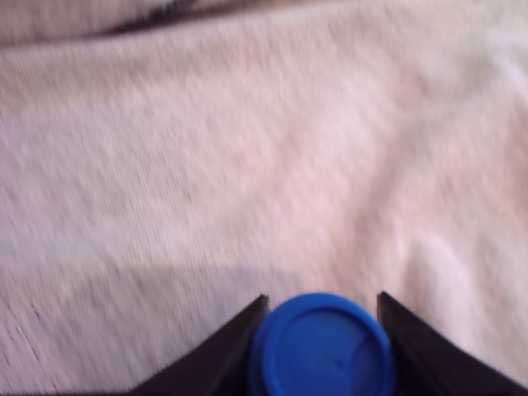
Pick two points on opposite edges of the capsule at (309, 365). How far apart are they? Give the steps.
Real size: about 3.3 cm
Opposite edges: (248, 365), (394, 365)
Size in pixels = 394 - 248 = 146 px
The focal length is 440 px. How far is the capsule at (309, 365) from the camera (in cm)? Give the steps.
Distance = focal length * real size / size in pixels = 440 * 3.3 / 146 = 9.9 cm
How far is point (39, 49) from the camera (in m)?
0.20
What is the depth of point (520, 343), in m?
0.16
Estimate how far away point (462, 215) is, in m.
0.18
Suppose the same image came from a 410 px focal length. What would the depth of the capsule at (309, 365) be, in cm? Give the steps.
Distance = focal length * real size / size in pixels = 410 * 3.3 / 146 = 9.3 cm
